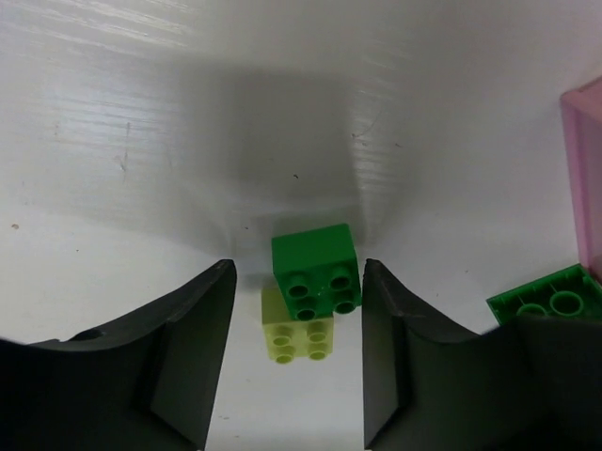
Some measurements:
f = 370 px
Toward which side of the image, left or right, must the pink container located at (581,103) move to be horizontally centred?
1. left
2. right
1
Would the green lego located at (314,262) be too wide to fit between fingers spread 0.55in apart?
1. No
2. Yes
2
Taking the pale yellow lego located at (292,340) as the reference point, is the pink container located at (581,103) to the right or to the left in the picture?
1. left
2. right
2
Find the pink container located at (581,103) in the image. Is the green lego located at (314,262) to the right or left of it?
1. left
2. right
1
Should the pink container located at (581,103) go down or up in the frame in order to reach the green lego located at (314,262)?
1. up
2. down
2
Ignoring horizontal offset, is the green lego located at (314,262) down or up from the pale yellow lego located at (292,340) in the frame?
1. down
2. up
2
